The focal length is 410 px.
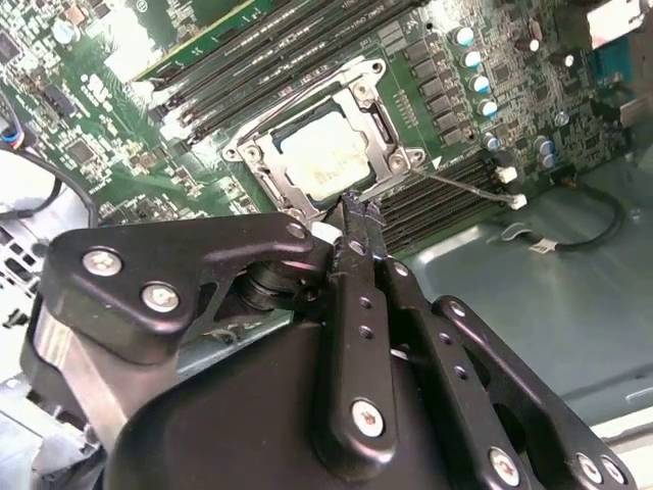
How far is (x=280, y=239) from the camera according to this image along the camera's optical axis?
0.344 feet

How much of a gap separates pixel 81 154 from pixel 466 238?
24.1 cm

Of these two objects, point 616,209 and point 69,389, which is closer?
point 69,389

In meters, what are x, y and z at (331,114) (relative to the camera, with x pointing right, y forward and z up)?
(0.004, 0.217, 0.069)

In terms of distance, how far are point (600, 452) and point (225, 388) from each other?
79mm

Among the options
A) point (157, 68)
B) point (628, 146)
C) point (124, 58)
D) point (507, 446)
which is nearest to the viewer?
point (507, 446)

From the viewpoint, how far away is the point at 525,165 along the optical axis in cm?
24.5

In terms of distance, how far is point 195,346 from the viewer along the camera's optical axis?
12.86 inches

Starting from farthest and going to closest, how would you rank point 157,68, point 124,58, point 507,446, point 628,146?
point 628,146 → point 124,58 → point 157,68 → point 507,446

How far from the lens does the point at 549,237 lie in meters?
0.228

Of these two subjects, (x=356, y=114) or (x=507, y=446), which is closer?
(x=507, y=446)

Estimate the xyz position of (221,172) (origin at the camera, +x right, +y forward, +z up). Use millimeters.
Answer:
(-61, 240, 42)

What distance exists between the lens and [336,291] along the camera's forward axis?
0.309 feet

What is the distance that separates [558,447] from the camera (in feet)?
0.264

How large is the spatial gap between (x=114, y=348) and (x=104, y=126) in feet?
0.651

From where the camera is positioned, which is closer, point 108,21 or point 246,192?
point 108,21

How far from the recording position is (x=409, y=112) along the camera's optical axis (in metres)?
0.226

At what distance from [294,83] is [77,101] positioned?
4.65 inches

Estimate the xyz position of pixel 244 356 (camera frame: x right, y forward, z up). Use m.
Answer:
(-0.014, 0.072, -0.020)

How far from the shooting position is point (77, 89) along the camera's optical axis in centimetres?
21.3

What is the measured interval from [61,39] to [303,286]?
190 millimetres

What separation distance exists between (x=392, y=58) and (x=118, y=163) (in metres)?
0.165

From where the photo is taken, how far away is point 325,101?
8.54 inches
